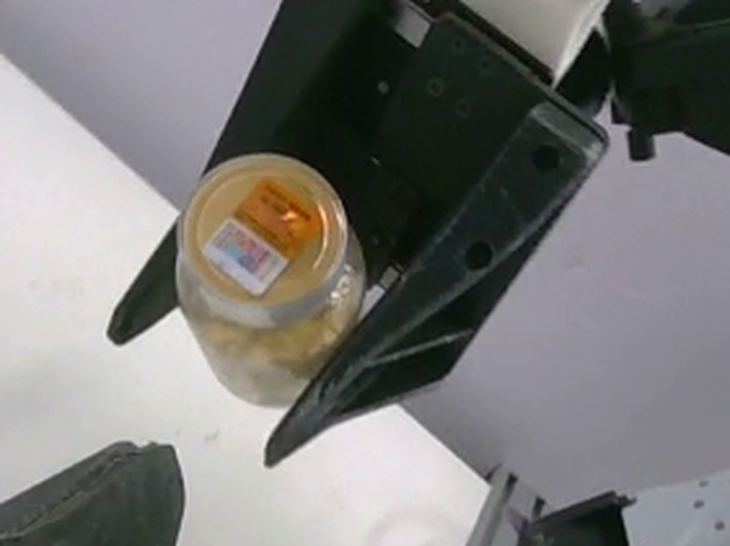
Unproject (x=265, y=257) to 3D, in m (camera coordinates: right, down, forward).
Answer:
(-0.023, -0.003, 0.244)

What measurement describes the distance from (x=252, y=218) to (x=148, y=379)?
37.2cm

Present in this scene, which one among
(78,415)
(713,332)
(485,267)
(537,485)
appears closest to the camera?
(485,267)

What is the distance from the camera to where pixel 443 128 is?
0.298 m

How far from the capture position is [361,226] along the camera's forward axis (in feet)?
1.077

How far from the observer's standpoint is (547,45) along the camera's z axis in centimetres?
29.0

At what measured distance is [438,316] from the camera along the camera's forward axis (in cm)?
30.7

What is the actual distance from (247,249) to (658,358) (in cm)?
57.4

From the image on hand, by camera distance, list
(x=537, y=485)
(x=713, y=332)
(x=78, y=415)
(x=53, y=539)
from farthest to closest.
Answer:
(x=537, y=485) > (x=713, y=332) > (x=78, y=415) > (x=53, y=539)

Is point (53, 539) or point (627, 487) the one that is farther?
point (627, 487)

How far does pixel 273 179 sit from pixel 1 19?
2.205ft

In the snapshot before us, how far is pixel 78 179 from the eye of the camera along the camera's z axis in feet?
2.390

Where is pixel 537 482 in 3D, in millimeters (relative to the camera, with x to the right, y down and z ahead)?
(139, 170, 804)

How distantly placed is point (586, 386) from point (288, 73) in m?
0.540

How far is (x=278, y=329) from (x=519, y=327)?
0.546 m

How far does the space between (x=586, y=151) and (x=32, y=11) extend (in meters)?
0.671

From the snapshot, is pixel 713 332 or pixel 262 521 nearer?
pixel 262 521

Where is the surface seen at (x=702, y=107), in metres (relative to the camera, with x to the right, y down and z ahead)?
(0.118, -0.058, 0.348)

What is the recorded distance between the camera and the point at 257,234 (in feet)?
0.805

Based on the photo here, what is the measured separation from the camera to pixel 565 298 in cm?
76.5

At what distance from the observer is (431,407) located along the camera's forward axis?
2.663 ft

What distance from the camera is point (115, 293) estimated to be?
25.39 inches

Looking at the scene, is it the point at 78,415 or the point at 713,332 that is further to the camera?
the point at 713,332
